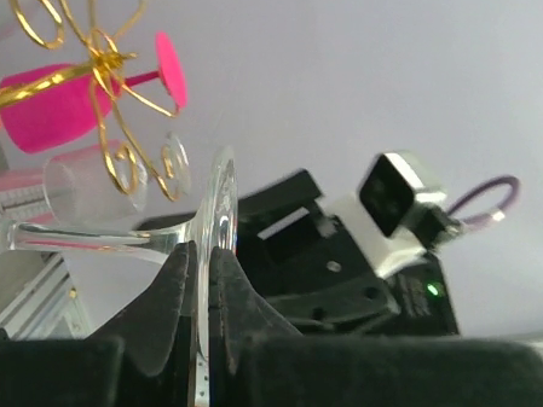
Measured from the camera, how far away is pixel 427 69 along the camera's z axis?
749 mm

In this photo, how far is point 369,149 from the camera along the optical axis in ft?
2.587

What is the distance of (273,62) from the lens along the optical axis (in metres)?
0.749

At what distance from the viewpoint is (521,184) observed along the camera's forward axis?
0.800 m

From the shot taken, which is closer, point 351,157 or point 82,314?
point 351,157

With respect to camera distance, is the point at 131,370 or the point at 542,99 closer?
the point at 131,370

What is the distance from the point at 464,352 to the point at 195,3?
75.6cm

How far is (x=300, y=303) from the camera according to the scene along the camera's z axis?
294mm

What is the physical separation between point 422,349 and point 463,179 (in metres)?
0.811

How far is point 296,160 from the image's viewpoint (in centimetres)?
79.5

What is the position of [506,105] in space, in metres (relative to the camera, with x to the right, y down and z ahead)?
(0.323, -0.137, 0.763)

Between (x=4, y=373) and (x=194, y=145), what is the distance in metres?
0.774

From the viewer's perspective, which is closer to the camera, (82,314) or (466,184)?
(466,184)

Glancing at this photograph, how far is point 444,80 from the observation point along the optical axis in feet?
2.474

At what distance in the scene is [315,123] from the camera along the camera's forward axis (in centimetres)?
77.7

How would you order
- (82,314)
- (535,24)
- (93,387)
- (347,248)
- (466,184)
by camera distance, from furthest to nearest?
(82,314) > (466,184) > (535,24) > (347,248) > (93,387)

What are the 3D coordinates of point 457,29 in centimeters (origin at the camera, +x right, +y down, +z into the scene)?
(24.9, -23.6, 73.0)

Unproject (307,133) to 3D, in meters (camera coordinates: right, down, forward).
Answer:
(0.051, -0.104, 0.783)

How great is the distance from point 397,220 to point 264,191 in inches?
3.27

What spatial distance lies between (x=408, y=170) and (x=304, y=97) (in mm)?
460

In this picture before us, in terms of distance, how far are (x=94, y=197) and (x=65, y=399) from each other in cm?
43.3

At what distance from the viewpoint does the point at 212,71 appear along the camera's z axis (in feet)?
2.473

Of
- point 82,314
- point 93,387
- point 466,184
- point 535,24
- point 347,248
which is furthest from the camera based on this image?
point 82,314
